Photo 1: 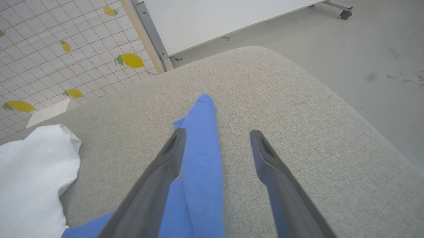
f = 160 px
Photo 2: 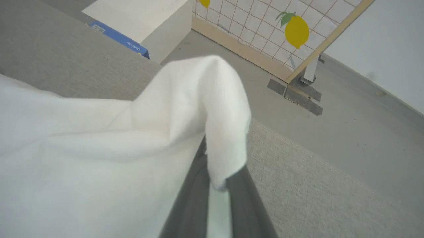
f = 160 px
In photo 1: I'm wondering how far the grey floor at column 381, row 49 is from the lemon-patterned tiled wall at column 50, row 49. Estimated: 157.4 cm.
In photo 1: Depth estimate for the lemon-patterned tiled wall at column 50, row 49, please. That's 63.7 cm.
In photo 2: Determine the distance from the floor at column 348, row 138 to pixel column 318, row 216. Just about 66.9 cm.
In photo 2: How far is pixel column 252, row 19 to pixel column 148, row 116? About 55.8 cm.
